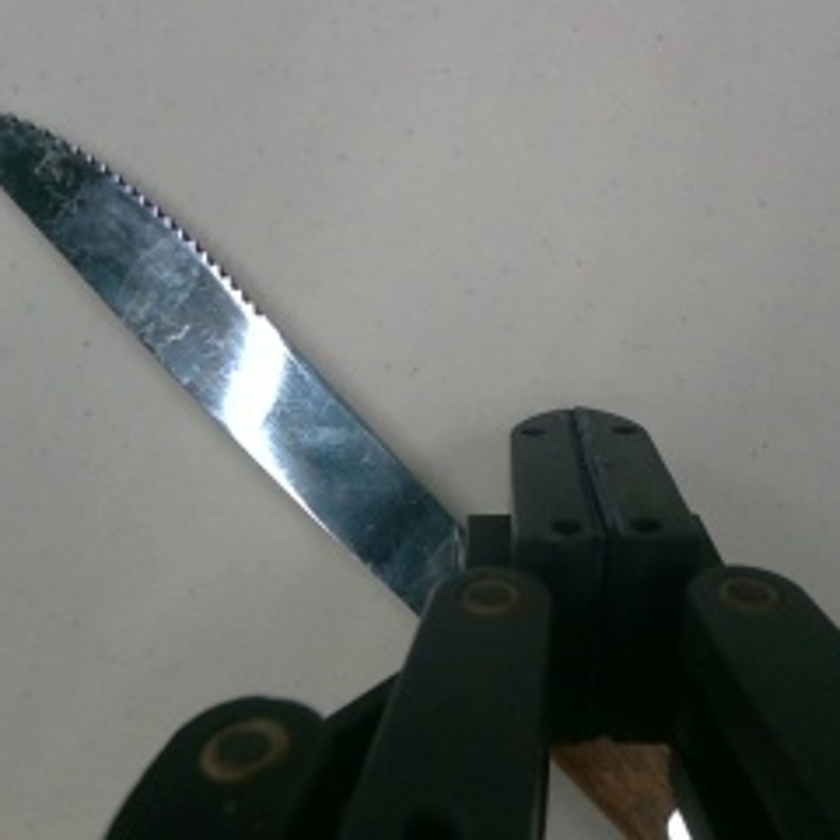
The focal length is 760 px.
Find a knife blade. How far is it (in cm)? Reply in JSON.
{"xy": [148, 271], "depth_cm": 10.9}
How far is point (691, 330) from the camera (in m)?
0.116
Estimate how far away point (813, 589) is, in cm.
11.4
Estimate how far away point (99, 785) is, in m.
0.103
